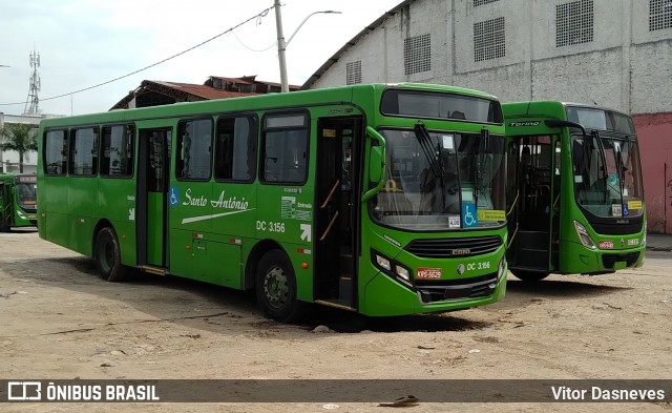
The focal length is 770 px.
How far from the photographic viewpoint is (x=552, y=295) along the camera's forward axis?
42.9ft

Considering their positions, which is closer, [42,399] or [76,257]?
[42,399]

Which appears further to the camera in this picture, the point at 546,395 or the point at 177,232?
the point at 177,232

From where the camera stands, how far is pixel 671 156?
87.6 ft

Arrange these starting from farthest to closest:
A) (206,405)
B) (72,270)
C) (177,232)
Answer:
(72,270) → (177,232) → (206,405)

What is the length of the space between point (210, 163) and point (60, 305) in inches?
123

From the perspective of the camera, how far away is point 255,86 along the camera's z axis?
55.0m

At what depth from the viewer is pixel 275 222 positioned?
34.8 ft

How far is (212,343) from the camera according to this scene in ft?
29.9

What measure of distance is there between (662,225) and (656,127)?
11.3ft

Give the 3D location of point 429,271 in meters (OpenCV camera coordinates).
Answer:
(1.14, 0.79, 9.29)

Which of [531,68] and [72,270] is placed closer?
[72,270]

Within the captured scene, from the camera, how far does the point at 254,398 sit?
6527 millimetres

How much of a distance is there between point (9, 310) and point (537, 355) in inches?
290

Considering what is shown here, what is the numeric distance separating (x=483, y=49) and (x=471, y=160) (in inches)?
959

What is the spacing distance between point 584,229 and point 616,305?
1767 mm

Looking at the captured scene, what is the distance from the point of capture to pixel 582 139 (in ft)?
42.5

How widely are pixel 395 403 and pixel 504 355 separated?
219cm

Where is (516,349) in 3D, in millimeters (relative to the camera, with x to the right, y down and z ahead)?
(1987, 1576, 8453)

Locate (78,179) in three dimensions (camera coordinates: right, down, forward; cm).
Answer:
(-538, -57, 1599)

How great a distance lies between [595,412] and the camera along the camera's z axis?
6.12 metres

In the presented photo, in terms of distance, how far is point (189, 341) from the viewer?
9289 mm

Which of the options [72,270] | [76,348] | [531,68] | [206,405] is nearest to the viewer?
[206,405]
